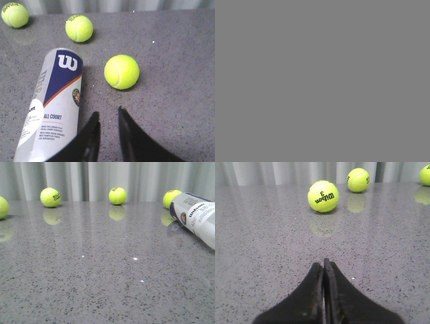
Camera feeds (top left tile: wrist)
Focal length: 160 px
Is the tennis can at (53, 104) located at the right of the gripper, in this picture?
No.
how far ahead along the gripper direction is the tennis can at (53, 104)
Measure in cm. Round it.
9 cm more.
